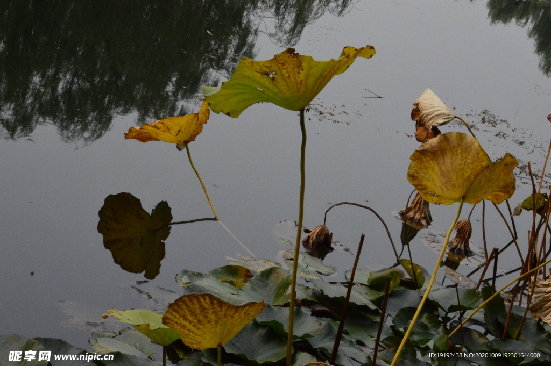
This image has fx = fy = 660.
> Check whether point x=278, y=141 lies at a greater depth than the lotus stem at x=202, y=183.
yes
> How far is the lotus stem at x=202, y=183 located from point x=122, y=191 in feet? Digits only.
0.6
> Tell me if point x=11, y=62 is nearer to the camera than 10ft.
yes
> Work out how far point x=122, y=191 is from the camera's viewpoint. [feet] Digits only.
4.9
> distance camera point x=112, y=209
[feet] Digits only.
4.7
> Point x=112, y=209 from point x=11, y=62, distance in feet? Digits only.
2.6
